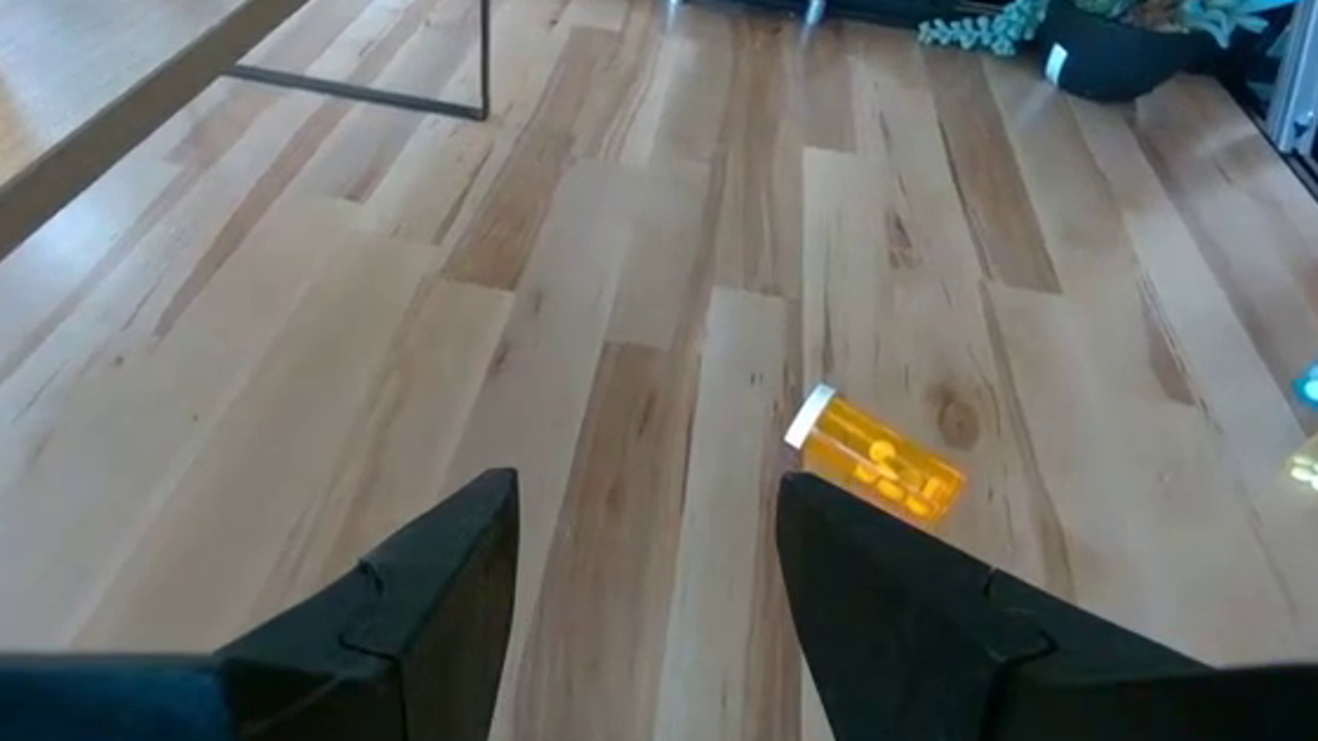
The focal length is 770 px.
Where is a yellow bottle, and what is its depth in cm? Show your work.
Position in the image: (862, 455)
Endpoints: (798, 416), (947, 511)
Size in pixels = sqrt((947 - 798)**2 + (511 - 416)**2) = 177 px
Actual size ~ 6.4 cm
Distance from the camera = focal length * actual size / size in pixels = 770 * 6.4 / 177 = 27.8 cm
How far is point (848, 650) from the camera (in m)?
0.084
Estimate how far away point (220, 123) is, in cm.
43.0
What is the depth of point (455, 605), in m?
0.071
